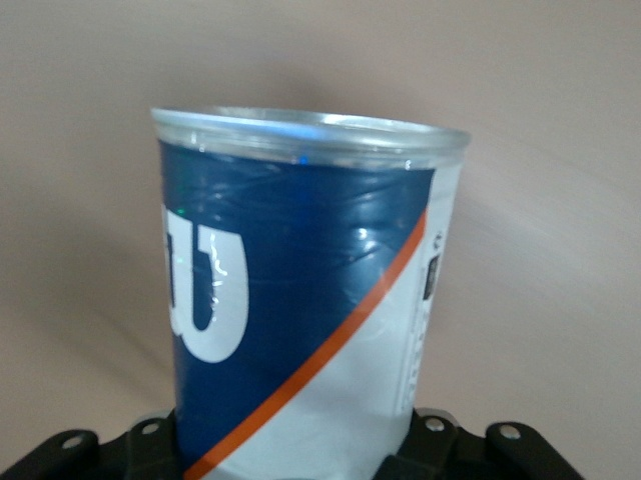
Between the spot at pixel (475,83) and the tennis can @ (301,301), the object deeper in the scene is the spot at pixel (475,83).
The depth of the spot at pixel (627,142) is 17.8cm.
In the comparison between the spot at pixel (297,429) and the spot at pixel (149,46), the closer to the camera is the spot at pixel (297,429).
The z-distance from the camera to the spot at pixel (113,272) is 24.1cm.
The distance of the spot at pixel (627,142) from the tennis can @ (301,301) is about 18.1cm.
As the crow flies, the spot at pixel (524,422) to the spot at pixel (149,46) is 29.3cm.
